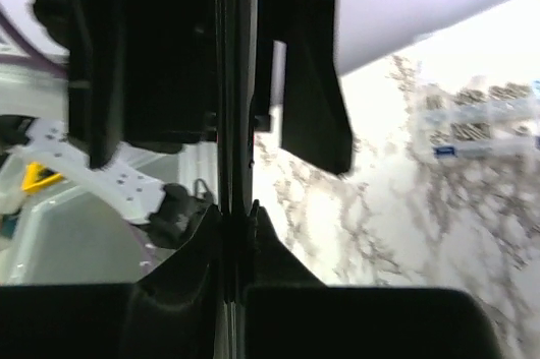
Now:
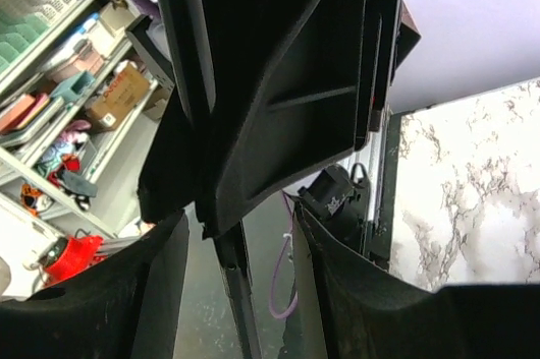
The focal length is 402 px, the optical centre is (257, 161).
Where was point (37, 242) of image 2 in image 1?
out of view
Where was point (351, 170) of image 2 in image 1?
[193, 187]
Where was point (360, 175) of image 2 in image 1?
[202, 190]
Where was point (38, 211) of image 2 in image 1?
out of view
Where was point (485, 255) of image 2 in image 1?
[315, 238]
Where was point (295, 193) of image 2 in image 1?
[144, 221]
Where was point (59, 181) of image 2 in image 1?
out of view
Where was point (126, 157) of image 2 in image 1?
out of view
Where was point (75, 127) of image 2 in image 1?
out of view
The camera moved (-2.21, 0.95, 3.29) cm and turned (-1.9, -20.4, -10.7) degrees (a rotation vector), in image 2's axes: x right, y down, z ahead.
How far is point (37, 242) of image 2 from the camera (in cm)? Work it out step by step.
Same point in image 1: out of view, so can't triangulate
Depth by eye ≈ 108.3 cm
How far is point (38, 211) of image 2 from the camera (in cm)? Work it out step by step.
Same point in image 1: out of view, so can't triangulate
Depth by eye ≈ 209.9 cm
